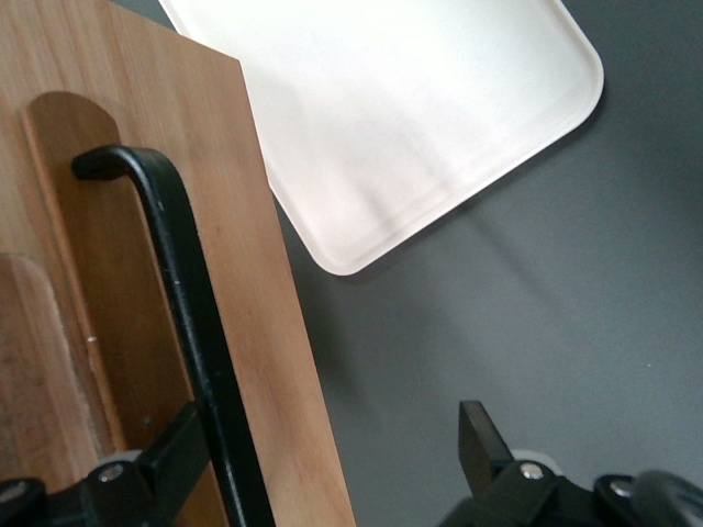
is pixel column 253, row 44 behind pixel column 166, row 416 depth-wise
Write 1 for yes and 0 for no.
1

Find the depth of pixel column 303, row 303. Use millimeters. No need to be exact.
423 mm

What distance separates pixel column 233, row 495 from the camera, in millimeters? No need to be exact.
121 mm

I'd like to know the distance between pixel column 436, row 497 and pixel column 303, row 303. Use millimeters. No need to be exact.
225 mm

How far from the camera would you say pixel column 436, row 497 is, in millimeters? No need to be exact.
399 mm

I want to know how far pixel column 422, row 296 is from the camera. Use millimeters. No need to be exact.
371 mm

